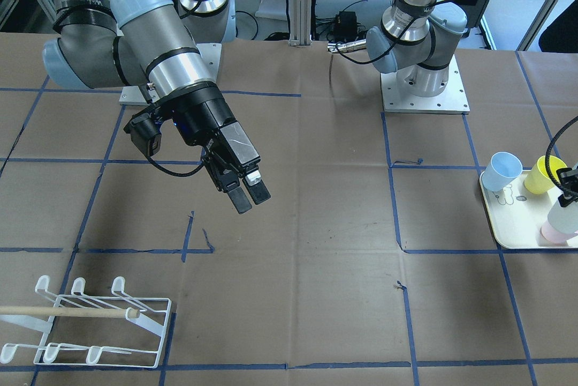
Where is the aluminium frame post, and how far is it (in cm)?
(300, 10), 108.8 cm
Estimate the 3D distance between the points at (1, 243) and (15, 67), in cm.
58.2
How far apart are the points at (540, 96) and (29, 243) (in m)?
1.42
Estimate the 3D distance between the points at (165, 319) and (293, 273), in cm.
27.6
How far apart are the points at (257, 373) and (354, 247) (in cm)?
33.3
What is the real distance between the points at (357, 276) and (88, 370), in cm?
56.0
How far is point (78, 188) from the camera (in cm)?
90.6
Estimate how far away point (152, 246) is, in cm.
84.1
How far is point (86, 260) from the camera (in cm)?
82.4
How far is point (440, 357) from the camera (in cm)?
75.7
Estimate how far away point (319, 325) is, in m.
0.77
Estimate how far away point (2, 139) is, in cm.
96.5
